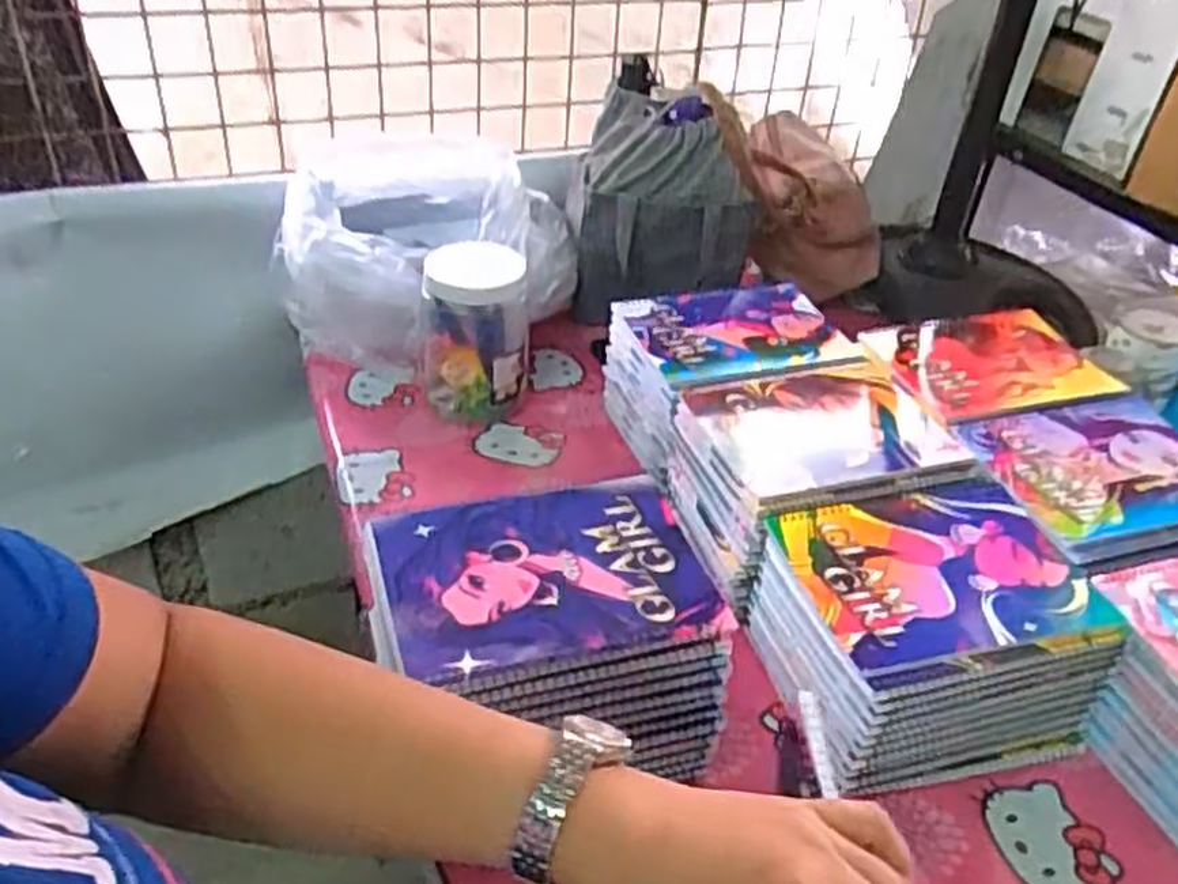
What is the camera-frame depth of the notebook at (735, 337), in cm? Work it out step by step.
Opposite edges: (608, 356), (837, 329)
Actual span across the line of sight ≈ 22.3 cm
Span in the image = √((837 − 608)² + (356 − 329)²) = 231 px
Focal length ≈ 960 px
Distance = focal length × actual span / span in the image = 960 × 22.3 / 231 = 92.7 cm
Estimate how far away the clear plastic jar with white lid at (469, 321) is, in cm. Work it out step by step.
Opposite edges: (475, 240), (475, 423)
Actual span across the line of sight ≈ 18.0 cm
Span in the image = 423 − 240 = 183 px
Distance = focal length × actual span / span in the image = 960 × 18.0 / 183 = 94.4 cm
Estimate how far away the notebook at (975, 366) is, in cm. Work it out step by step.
Opposite edges: (858, 336), (1127, 390)
Actual span across the line of sight ≈ 25.8 cm
Span in the image = √((1127 − 858)² + (390 − 336)²) = 274 px
Distance = focal length × actual span / span in the image = 960 × 25.8 / 274 = 90.4 cm
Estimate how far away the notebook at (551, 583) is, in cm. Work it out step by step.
Opposite edges: (381, 631), (703, 567)
Actual span across the line of sight ≈ 20.9 cm
Span in the image = √((703 − 381)² + (631 − 567)²) = 328 px
Distance = focal length × actual span / span in the image = 960 × 20.9 / 328 = 61.2 cm
